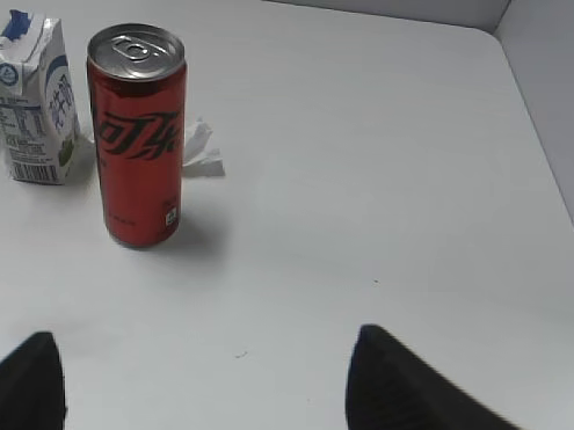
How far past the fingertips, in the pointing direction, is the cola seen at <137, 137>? That'd be 229 mm.
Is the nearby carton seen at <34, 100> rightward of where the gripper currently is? No.
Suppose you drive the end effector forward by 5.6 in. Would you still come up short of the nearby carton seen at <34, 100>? Yes.
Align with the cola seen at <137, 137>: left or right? left
